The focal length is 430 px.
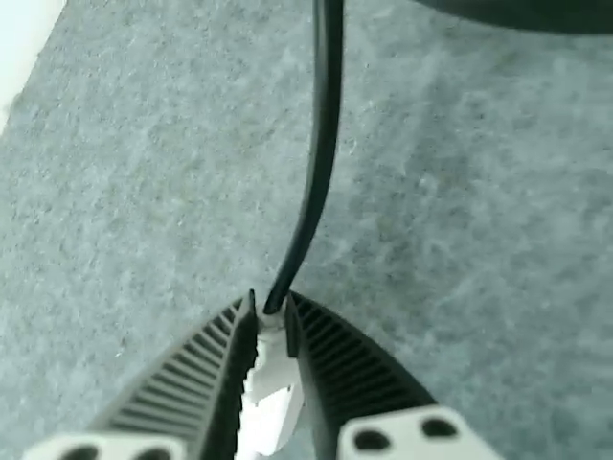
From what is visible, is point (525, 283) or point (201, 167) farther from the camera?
point (201, 167)

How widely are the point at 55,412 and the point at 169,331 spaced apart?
0.282 ft

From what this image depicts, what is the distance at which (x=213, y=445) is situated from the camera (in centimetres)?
7.9

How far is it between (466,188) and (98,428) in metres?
0.130

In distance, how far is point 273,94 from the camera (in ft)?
0.649

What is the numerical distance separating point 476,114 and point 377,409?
115 mm

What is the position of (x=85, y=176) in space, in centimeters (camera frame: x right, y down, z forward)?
(-12.5, -3.1, 24.9)

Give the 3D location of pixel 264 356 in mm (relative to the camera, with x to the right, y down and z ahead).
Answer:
(-12, 39, 136)

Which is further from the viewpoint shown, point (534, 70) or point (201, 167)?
point (201, 167)

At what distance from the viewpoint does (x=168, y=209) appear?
215 mm

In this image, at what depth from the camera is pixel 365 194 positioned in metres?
0.169

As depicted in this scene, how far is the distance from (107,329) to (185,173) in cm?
8.8

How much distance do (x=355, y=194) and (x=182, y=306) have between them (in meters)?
0.096

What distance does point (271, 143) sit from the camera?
193 millimetres

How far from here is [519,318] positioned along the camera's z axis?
0.455 ft

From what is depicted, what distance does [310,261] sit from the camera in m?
0.175

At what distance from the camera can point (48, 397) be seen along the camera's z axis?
231 millimetres

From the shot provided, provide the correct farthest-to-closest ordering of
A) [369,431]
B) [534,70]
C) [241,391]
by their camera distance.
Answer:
[534,70], [241,391], [369,431]

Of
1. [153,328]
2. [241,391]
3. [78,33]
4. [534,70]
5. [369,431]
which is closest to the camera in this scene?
[369,431]

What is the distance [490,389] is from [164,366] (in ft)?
0.335

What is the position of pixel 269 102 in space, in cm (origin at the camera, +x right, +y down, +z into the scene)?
(-1.6, -5.9, 19.8)

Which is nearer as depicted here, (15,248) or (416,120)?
(416,120)

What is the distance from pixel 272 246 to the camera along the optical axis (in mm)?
184
